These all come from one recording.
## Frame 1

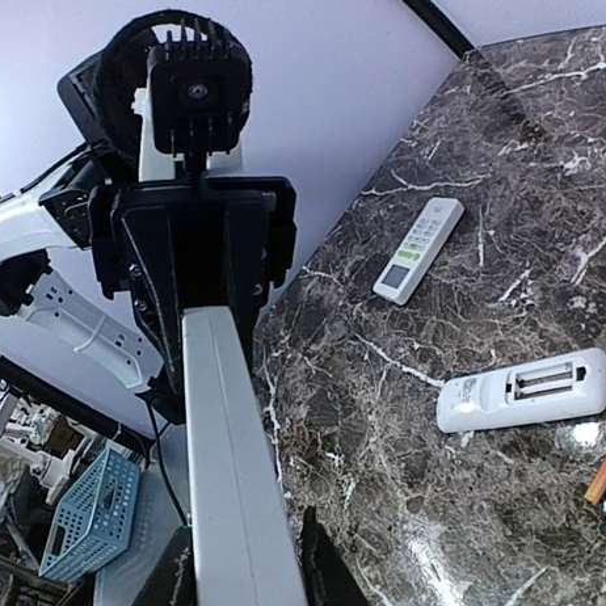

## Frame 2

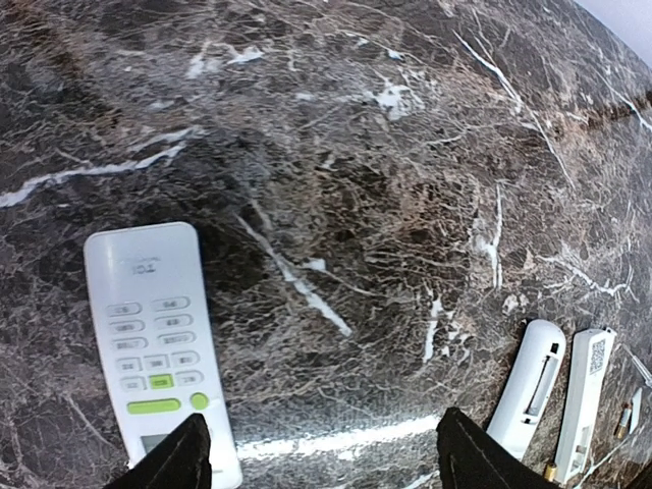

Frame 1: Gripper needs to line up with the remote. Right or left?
Right.

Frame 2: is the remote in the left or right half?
Left.

